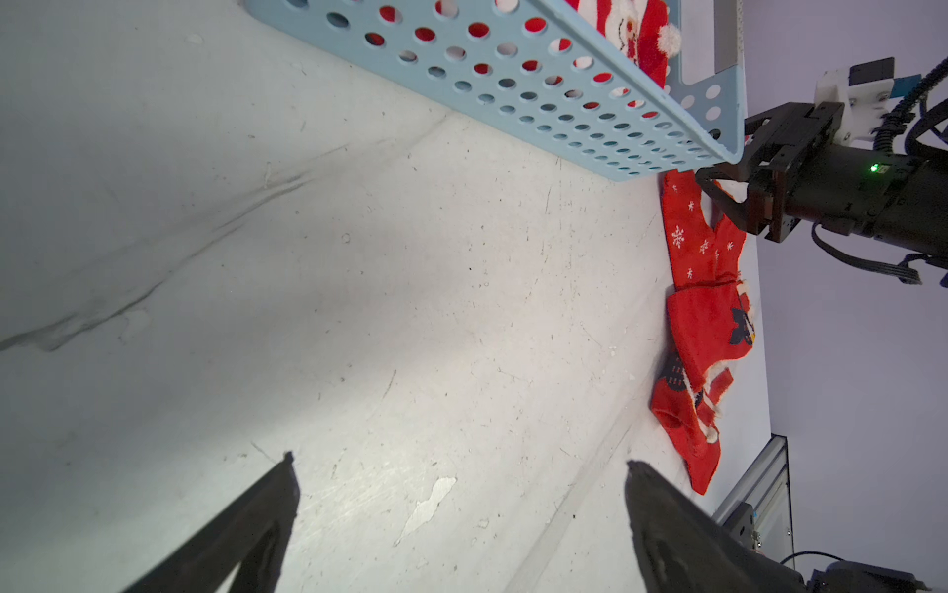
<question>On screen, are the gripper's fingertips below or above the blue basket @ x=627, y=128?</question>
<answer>below</answer>
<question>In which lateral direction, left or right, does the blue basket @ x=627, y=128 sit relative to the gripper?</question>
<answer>right</answer>
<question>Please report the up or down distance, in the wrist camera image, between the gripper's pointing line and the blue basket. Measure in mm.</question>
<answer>80 up</answer>
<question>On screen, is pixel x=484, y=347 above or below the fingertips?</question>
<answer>above</answer>
